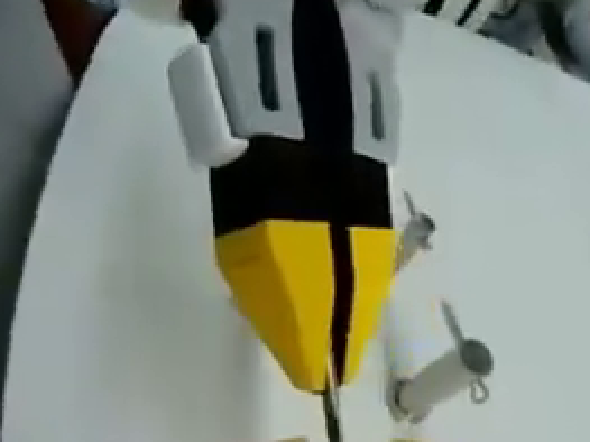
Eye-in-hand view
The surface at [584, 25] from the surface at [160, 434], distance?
roughly 90.5 inches
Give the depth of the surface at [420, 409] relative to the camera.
The depth is 8.6 inches.
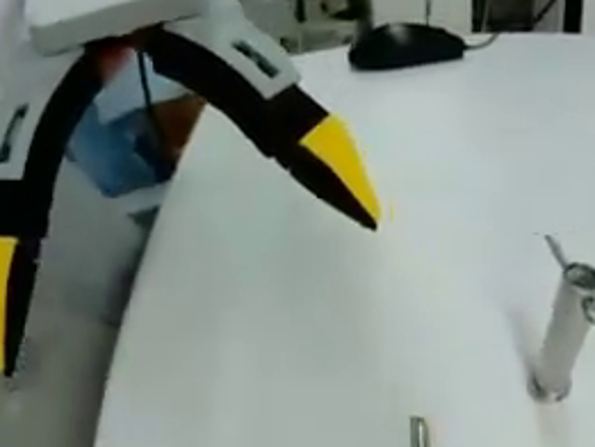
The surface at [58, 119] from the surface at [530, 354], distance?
roughly 8.6 inches
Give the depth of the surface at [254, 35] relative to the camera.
The depth is 8.2 inches.
